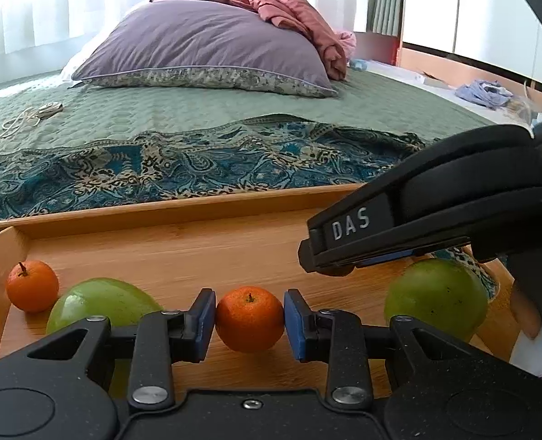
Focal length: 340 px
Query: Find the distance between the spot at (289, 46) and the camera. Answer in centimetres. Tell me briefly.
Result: Looking through the camera, the spot at (289, 46) is about 76.1 cm away.
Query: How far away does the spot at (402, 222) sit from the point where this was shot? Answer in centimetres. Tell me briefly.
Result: Seen from the camera, the spot at (402, 222) lies at a depth of 8.4 cm.
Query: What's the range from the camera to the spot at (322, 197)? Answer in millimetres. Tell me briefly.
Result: The depth of the spot at (322, 197) is 295 mm.
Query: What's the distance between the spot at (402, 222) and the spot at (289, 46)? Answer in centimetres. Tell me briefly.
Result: As the crow flies, the spot at (402, 222) to the spot at (289, 46) is 80.0 cm.
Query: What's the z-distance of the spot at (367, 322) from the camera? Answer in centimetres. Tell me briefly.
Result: Relative to the camera, the spot at (367, 322) sits at a depth of 19.3 cm.
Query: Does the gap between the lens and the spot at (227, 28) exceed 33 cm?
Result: Yes
